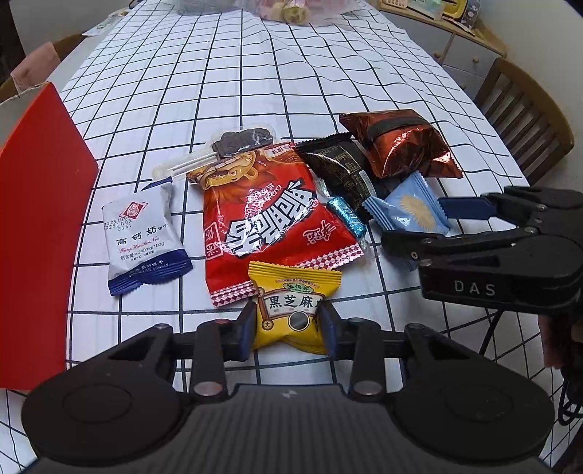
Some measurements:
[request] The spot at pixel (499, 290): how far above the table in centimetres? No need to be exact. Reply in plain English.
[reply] Its height is 9 centimetres.
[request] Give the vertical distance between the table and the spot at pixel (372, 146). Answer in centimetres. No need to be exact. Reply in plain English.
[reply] It's 3 centimetres up.
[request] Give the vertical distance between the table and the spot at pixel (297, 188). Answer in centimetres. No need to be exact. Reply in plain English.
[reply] It's 3 centimetres up.
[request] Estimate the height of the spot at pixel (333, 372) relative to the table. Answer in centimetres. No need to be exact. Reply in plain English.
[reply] It's 0 centimetres up.
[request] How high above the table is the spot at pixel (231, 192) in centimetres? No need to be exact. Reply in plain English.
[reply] Its height is 3 centimetres.
